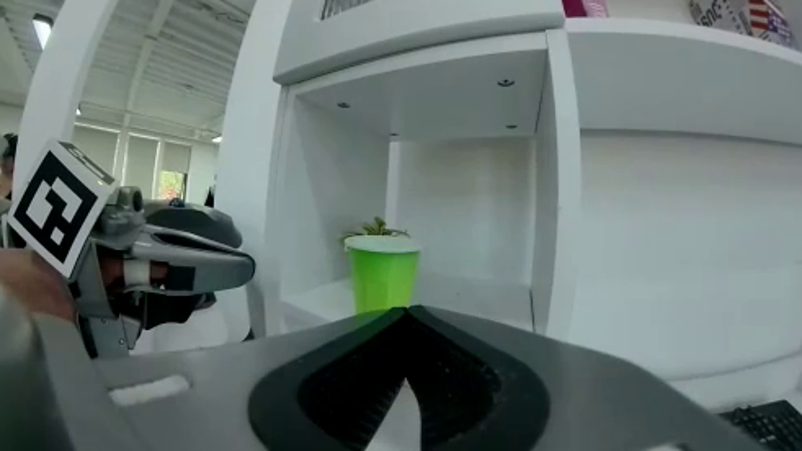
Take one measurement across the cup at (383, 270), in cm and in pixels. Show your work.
Real span ≈ 5.5 cm
Opposite edges: (353, 275), (417, 266)
Span in pixels = √((417 − 353)² + (275 − 266)²) = 65 px
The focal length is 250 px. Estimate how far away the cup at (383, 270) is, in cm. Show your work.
Depth = focal length × real span ÷ span in pixels = 250 × 5.5 ÷ 65 = 21.2 cm
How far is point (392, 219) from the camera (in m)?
0.544
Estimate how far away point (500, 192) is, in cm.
44.4
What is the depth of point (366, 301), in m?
0.201
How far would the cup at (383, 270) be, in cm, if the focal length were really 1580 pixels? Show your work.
Depth = focal length × real span ÷ span in pixels = 1580 × 5.5 ÷ 65 = 133.7 cm
